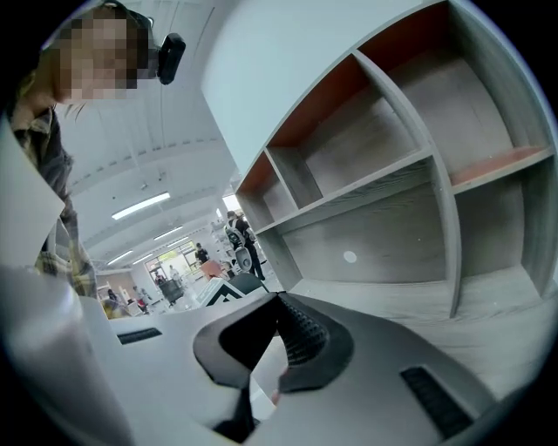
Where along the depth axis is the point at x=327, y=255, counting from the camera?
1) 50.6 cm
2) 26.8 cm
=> 1
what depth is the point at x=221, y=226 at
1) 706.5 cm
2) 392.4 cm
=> 2
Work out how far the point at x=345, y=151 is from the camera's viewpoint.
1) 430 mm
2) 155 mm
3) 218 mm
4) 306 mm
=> 4
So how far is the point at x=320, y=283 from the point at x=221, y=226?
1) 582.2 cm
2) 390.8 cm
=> 2
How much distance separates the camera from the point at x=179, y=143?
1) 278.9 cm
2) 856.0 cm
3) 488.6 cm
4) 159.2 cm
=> 4
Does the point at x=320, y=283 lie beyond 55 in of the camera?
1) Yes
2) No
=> 2
